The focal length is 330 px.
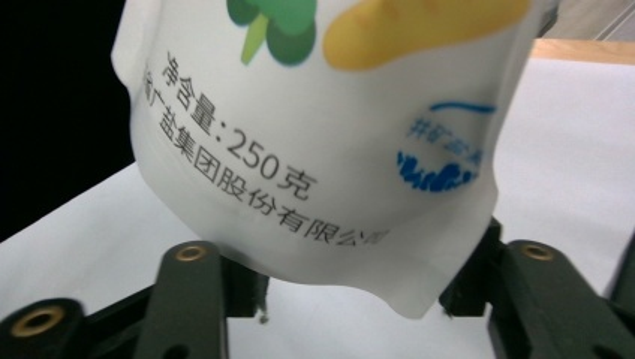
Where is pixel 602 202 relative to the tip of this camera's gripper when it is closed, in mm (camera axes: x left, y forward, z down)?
(-147, 64, 6)

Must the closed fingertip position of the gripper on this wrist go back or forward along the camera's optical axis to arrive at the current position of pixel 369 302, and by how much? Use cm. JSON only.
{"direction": "forward", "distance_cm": 5.9}

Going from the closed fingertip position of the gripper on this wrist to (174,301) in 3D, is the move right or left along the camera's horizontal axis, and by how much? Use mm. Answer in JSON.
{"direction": "left", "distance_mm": 34}

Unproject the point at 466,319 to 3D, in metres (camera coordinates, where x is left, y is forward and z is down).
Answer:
(-0.070, 0.151, 0.066)

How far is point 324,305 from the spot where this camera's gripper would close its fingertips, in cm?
9.0

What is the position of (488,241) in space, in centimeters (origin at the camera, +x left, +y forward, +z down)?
(-3.9, 7.4, 1.4)

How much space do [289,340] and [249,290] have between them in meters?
0.109

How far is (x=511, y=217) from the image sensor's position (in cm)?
18.5

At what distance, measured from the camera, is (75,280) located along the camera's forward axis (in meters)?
0.249

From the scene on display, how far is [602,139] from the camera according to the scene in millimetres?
209

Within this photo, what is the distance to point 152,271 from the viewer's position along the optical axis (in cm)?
23.3

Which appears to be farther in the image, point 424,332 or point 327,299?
point 327,299

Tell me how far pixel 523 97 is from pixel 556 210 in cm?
12.5

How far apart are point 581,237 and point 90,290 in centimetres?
31.3

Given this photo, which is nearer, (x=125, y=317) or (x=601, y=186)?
(x=125, y=317)

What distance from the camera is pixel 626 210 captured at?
17.0 cm

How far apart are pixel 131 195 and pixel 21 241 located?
0.110 metres

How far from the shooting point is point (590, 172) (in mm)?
193

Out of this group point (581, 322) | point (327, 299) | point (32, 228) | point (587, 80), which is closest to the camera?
point (581, 322)

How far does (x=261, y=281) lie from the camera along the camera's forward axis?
0.077 metres

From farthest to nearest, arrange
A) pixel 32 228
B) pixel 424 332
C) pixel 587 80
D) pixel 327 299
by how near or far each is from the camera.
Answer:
pixel 32 228 > pixel 587 80 > pixel 327 299 > pixel 424 332

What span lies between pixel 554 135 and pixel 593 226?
8.2 cm

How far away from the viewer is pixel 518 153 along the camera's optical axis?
22.1 cm

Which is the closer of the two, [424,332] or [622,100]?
[424,332]

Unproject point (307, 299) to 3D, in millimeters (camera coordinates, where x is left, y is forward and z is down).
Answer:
(5, 182, 68)

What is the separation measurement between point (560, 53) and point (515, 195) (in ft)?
0.789

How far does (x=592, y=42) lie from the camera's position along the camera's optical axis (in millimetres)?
335
